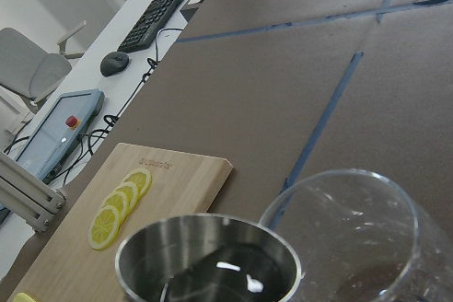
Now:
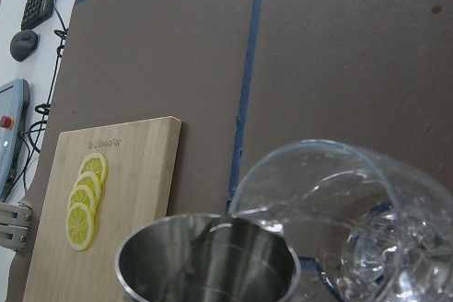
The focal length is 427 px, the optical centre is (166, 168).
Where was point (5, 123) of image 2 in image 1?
[71, 123]
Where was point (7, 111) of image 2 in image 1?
[77, 113]
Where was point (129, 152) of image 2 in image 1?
[175, 177]
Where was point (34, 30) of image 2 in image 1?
[128, 55]
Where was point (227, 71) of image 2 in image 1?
[292, 137]
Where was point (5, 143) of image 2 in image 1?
[63, 139]
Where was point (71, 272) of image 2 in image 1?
[79, 266]
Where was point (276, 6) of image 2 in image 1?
[356, 97]
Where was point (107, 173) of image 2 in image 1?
[147, 189]
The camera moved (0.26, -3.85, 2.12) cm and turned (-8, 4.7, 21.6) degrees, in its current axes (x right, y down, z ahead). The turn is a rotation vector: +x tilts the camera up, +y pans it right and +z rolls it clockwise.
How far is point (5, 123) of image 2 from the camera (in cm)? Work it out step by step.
In image 1: (71, 123)
Lens distortion: small
Without the rotation = (71, 123) rotated by (8, -4.7, -21.6) degrees = (10, 108)
Disparity in y = 108 − 123 = -15 px
Pixels from centre = 108 − 168 = -60 px
Depth = (focal length × move down − pixels from centre × move ahead) ÷ disparity = (427 × (-3.85) − (-60) × 2.12) ÷ (-15) = (-1643.95 − (-127.2)) ÷ (-15) = -1516.75 ÷ (-15) = 101.1 cm
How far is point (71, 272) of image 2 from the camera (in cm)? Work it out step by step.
In image 1: (79, 266)
Lens distortion: small
Without the rotation = (79, 266) rotated by (8, -4.7, -21.6) degrees = (77, 238)
Disparity in y = 238 − 272 = -34 px
Pixels from centre = 238 − 168 = 70 px
Depth = (focal length × move down − pixels from centre × move ahead) ÷ disparity = (427 × (-3.85) − 70 × 2.12) ÷ (-34) = (-1643.95 − 148.4) ÷ (-34) = -1792.35 ÷ (-34) = 52.7 cm
